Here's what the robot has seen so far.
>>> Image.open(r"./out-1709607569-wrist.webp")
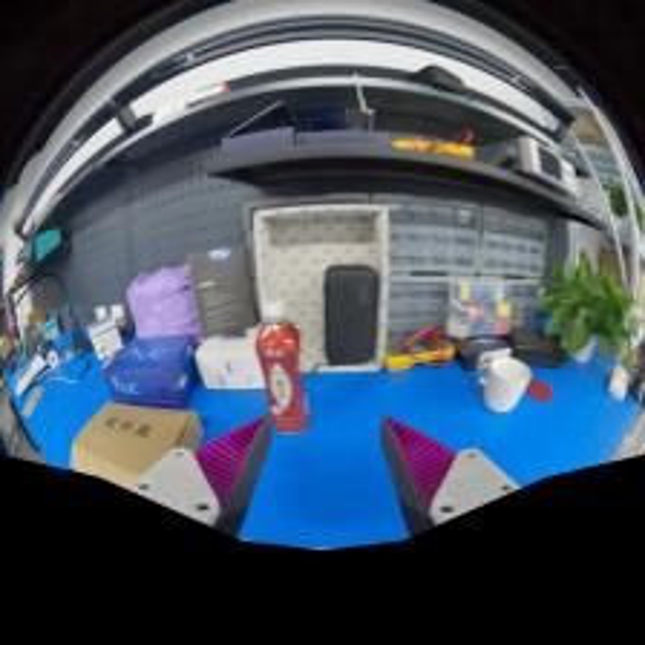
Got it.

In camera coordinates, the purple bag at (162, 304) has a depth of 20.4 inches.
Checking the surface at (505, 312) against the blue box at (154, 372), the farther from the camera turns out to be the surface at (505, 312).
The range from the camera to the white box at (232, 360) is 19.2 inches.
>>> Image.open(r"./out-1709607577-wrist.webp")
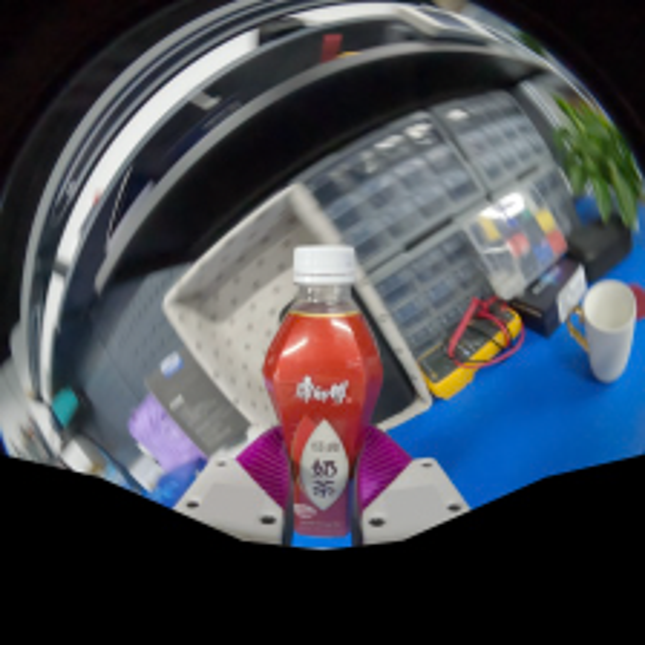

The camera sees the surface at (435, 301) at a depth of 14.8 inches.
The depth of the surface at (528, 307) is 10.8 inches.
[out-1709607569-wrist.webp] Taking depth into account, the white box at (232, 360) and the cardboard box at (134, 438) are 10.4 inches apart.
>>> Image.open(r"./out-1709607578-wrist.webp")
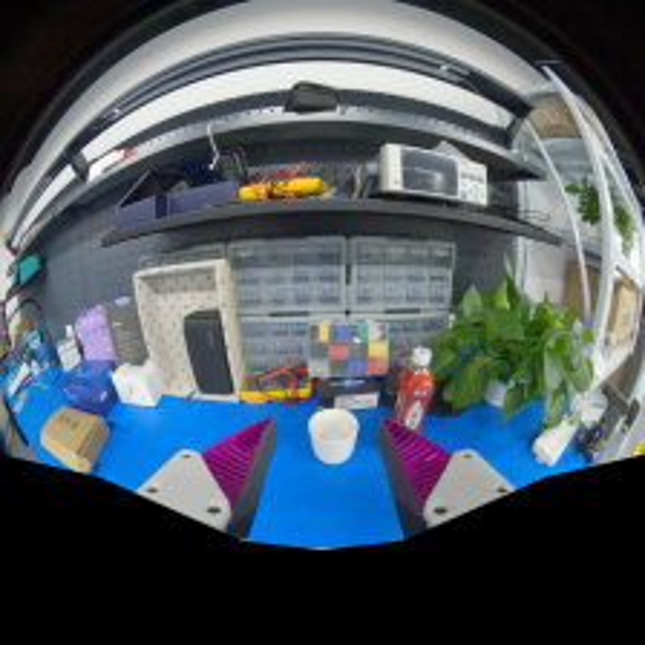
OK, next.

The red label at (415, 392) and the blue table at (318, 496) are 9.5 inches apart.
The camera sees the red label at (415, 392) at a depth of 14.4 inches.
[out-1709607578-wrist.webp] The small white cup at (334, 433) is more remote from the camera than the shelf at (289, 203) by 2.4 inches.
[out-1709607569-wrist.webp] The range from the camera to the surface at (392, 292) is 22.9 inches.
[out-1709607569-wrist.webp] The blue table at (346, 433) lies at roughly 15.2 inches from the camera.
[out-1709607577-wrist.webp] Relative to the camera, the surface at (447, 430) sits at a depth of 10.7 inches.
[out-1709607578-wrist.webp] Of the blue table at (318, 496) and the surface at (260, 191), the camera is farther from the surface at (260, 191).
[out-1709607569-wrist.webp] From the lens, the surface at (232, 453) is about 4.0 inches away.
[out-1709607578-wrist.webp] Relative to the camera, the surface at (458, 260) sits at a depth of 28.3 inches.
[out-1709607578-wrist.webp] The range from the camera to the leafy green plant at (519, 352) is 15.3 inches.
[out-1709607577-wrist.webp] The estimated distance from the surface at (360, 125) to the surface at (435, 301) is 14.3 inches.
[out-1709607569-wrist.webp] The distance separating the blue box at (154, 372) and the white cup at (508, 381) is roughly 24.8 inches.
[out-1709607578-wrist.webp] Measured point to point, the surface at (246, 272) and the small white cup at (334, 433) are 16.2 inches apart.
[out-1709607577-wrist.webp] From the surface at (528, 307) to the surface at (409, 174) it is 10.5 inches.
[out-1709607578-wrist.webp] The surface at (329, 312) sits 24.2 inches from the camera.
